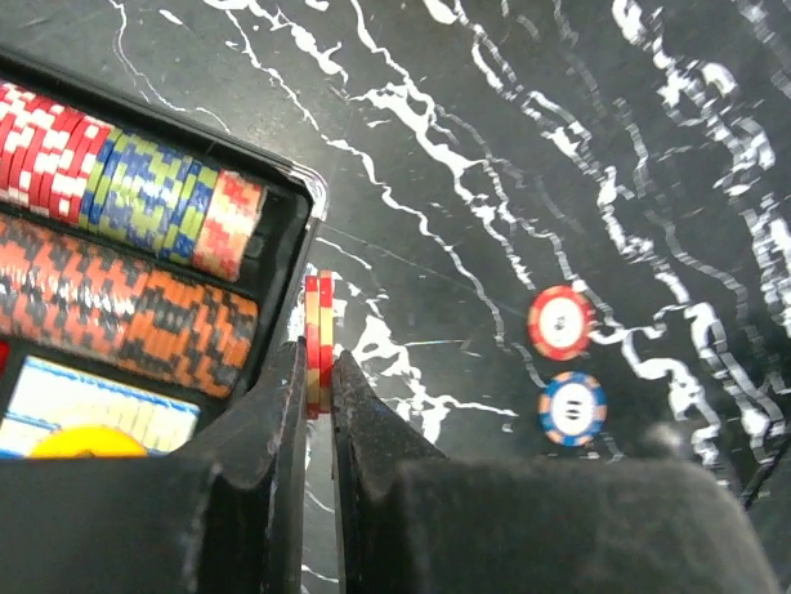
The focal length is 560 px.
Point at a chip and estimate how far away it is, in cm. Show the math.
Position in the image: (571, 401)
Edge pixels: (572, 371), (572, 446)
Size in pixels = 446 - 371 = 75 px
Real size ~ 4.0 cm
Depth = focal length * real size / size in pixels = 560 * 4.0 / 75 = 29.9 cm
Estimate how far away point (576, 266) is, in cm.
30.4
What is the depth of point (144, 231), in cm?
19.9
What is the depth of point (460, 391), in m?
0.28
